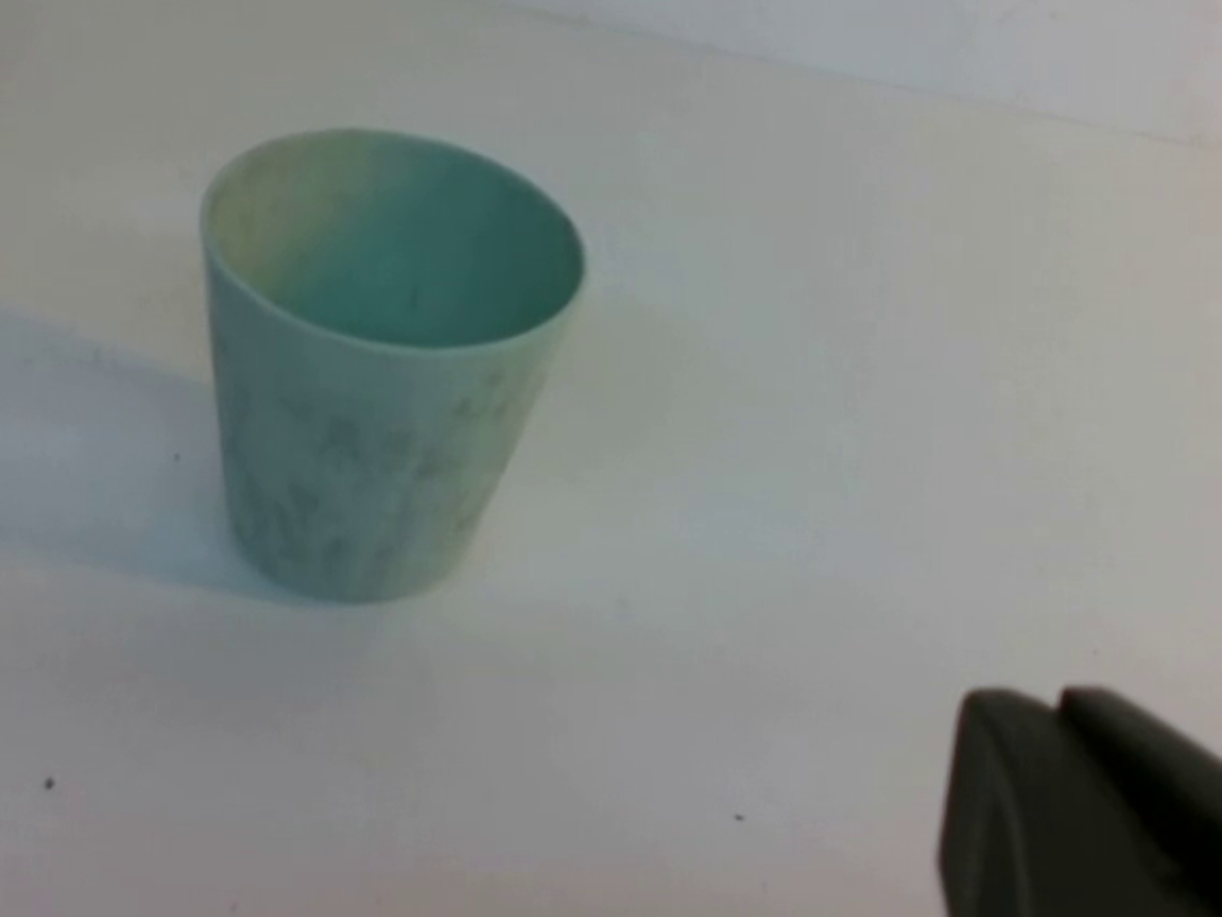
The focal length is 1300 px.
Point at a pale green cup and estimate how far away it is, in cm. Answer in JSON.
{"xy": [381, 362], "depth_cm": 24.0}
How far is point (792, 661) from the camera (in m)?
0.323
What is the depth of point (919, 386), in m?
0.424
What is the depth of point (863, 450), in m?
0.393
